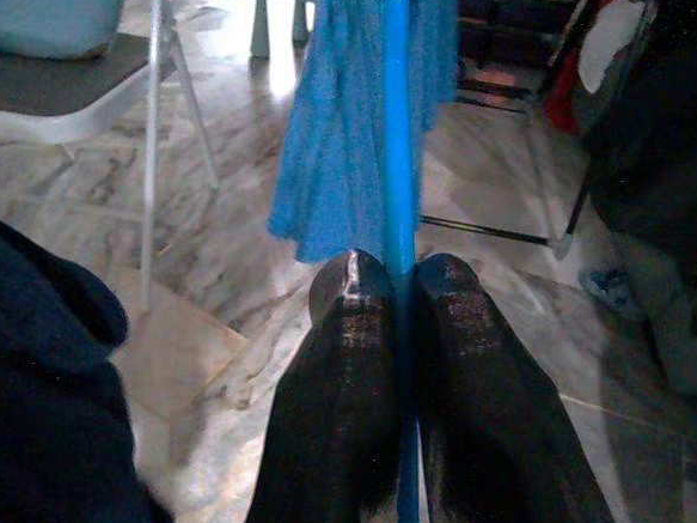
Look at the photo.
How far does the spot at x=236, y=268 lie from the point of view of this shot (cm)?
I'd estimate 102.6 cm.

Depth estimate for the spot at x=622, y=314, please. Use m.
Maybe 0.985 m.

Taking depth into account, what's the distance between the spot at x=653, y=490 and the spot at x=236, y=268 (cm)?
I get 85.2 cm.

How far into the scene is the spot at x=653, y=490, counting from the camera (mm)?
Estimated at 777 mm.

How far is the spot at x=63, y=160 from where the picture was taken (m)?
Maybe 1.200 m.

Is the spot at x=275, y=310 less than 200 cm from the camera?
Yes.

